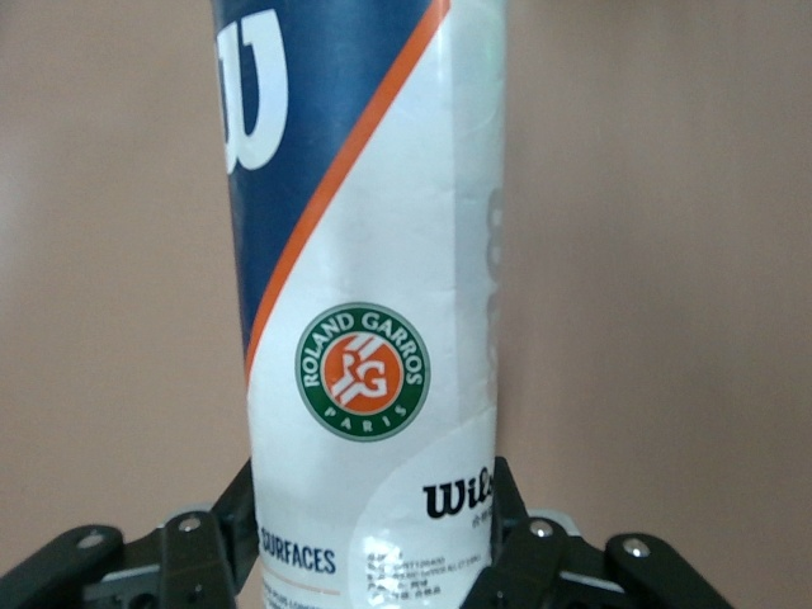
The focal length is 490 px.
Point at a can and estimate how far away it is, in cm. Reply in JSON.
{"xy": [362, 104], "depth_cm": 9.3}
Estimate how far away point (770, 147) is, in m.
0.35
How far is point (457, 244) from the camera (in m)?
0.10
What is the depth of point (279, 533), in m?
0.12
